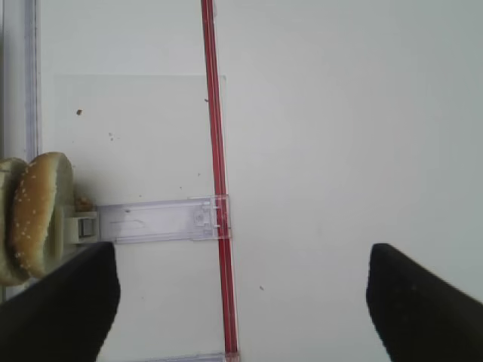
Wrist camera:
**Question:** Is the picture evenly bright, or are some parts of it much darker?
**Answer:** Most of the picture is fairly bright, but the two bottom corners are very dark.

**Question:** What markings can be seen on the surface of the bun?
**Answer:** small pale specks, like seeds

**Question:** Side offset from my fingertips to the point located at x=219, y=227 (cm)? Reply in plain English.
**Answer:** 2.0 cm left or so.

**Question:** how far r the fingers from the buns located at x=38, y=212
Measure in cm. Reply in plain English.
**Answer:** roughly 18.0 cm

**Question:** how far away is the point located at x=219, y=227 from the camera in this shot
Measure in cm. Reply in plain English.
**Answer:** Maybe 32.7 cm.

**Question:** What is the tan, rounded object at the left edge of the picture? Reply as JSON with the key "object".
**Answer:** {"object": "bread bun"}

